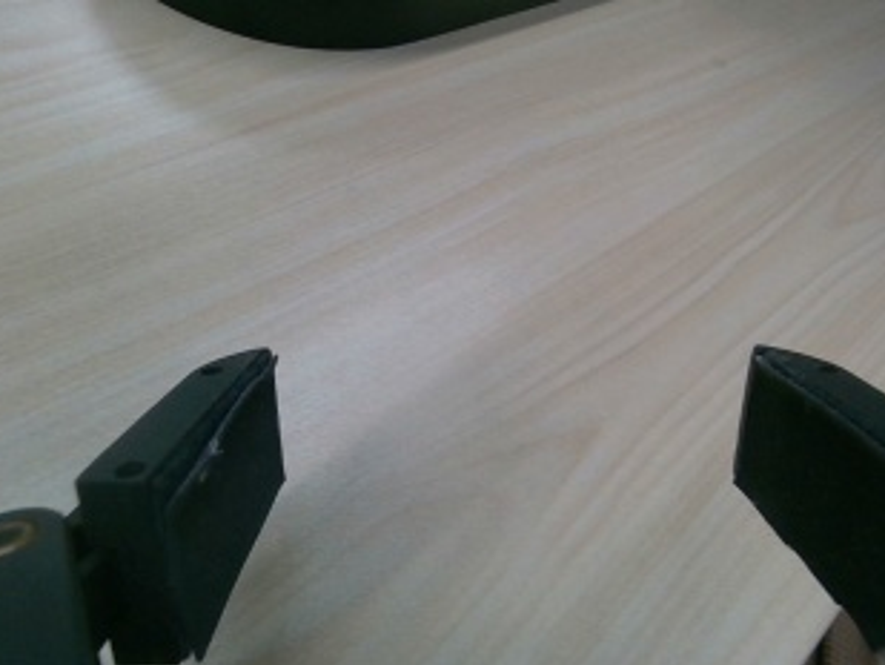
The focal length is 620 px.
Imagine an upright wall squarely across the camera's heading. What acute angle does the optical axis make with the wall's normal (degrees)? 58
